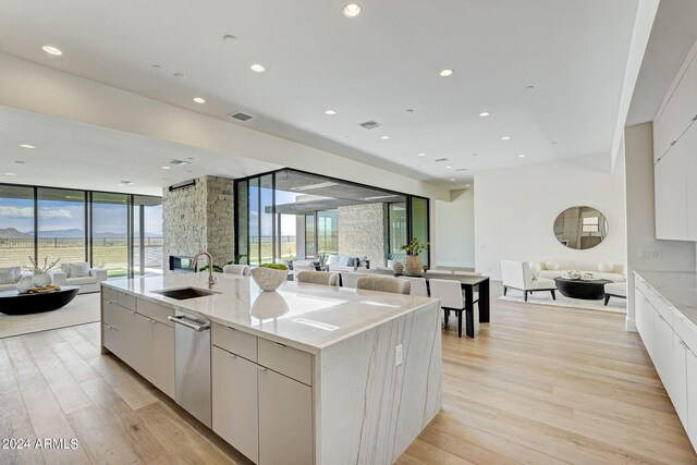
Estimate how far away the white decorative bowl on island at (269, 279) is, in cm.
278.2
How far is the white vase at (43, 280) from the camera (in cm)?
591.8
